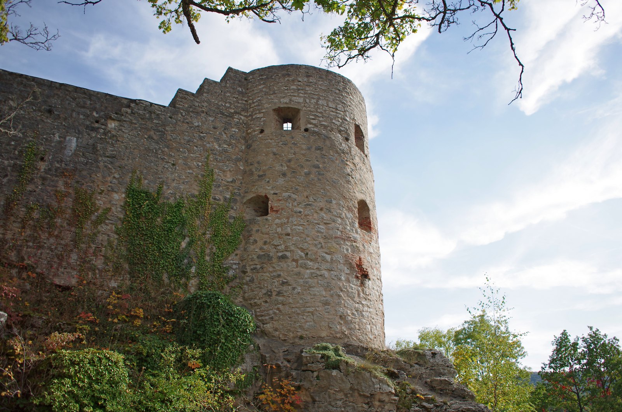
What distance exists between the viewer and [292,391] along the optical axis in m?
8.00

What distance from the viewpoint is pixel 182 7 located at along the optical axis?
6.73m

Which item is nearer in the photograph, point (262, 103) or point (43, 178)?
point (43, 178)

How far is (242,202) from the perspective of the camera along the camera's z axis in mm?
10797

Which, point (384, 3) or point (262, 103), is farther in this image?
point (262, 103)

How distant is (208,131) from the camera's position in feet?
37.1

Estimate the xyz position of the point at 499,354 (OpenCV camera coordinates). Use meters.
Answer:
(6.94, 5.47, 17.28)

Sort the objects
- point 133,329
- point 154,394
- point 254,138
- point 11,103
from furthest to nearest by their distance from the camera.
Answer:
point 254,138 > point 11,103 > point 133,329 > point 154,394

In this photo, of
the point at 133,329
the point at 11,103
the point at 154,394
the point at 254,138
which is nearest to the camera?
the point at 154,394

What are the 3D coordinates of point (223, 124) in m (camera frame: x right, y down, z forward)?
(-2.16, -2.02, 11.55)

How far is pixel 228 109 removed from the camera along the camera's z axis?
1180cm

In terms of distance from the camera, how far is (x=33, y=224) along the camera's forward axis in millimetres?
8578

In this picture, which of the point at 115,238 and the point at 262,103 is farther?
the point at 262,103

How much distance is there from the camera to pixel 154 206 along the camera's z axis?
386 inches

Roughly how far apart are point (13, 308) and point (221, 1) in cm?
575

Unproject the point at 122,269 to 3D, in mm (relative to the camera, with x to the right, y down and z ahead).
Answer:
(-3581, 1201, 8914)

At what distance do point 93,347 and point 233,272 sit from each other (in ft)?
11.1

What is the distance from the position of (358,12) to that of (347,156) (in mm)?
4872

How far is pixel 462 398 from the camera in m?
8.49

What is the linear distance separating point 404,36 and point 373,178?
5736mm

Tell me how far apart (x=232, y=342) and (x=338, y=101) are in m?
6.80

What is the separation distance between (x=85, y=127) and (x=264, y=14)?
4.92 metres

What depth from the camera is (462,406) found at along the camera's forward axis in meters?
8.13
